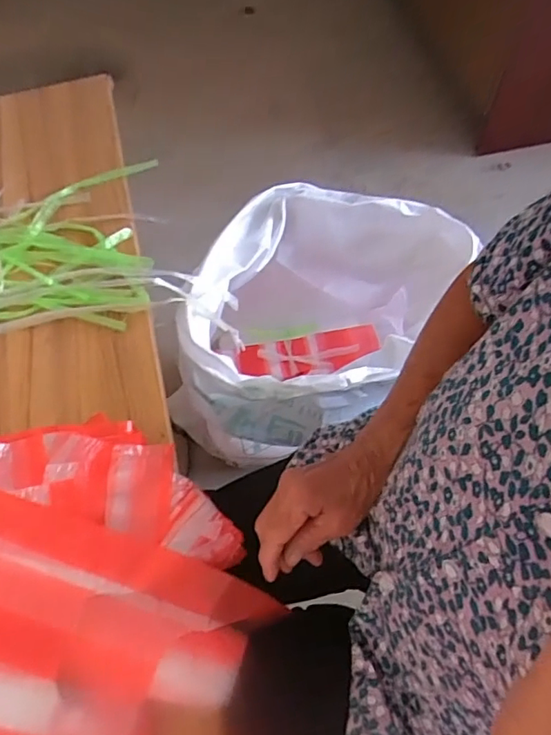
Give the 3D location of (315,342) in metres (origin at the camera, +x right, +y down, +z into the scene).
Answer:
(0.068, -0.043, 0.929)

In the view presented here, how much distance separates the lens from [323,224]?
0.72 metres

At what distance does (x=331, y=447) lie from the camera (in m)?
0.51

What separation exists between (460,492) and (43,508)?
0.31m

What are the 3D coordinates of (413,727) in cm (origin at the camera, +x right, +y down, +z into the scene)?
(10.3, 26.8, 40.2)

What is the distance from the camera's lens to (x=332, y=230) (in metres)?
0.72

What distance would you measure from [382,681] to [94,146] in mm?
778

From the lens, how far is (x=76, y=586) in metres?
0.39

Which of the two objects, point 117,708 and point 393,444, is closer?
point 117,708

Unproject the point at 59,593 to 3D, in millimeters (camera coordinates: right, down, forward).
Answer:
(-157, 164, 390)

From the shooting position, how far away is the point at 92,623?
38.4cm

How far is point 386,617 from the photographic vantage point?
40.1cm

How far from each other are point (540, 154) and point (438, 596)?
1.05 metres

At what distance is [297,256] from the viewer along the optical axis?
2.637 feet

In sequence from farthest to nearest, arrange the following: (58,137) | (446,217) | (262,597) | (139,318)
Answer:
(58,137)
(446,217)
(139,318)
(262,597)

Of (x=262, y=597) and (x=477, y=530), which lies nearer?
(x=477, y=530)

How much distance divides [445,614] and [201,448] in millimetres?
642

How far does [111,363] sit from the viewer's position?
0.54 meters

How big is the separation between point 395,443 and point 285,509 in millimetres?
104

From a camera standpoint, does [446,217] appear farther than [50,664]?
Yes

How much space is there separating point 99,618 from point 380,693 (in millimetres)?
219

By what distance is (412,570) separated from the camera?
0.36 m

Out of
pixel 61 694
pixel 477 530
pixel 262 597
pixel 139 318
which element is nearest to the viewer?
pixel 477 530
